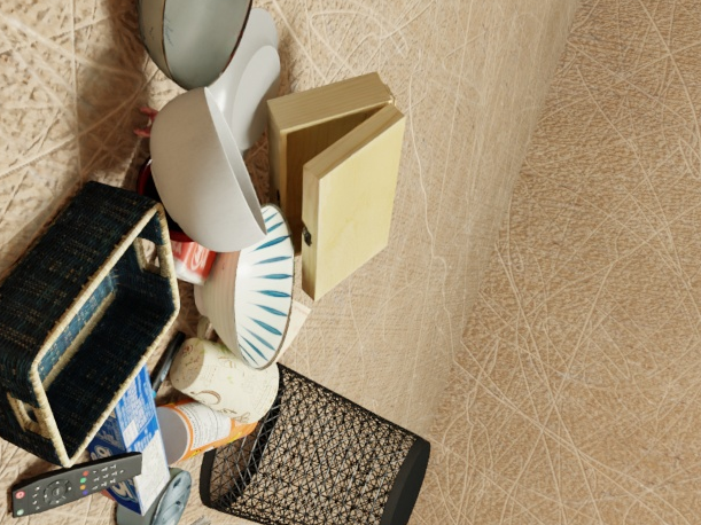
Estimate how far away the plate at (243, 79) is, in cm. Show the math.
Opposite edges: (259, 8), (240, 151)
Physical span ≈ 14.7 cm
Apparent span = √((259 − 240)² + (151 − 8)²) = 144 px
Focal length ≈ 1050 px
Depth = focal length × physical span ÷ apparent span = 1050 × 14.7 ÷ 144 = 107.2 cm
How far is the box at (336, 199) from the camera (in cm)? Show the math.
Opposite edges: (317, 87), (317, 299)
Physical span ≈ 23.5 cm
Apparent span = 299 − 87 = 212 px
Depth = focal length × physical span ÷ apparent span = 1050 × 23.5 ÷ 212 = 116.4 cm
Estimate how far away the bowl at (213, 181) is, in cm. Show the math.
Opposite edges: (174, 98), (230, 252)
Physical span ≈ 13.2 cm
Apparent span = √((230 − 174)² + (252 − 98)²) = 164 px
Depth = focal length × physical span ÷ apparent span = 1050 × 13.2 ÷ 164 = 84.5 cm
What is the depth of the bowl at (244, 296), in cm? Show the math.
Opposite edges: (263, 205), (262, 367)
Physical span ≈ 17.3 cm
Apparent span = √((263 − 262)² + (367 − 205)²) = 162 px
Depth = focal length × physical span ÷ apparent span = 1050 × 17.3 ÷ 162 = 112.1 cm
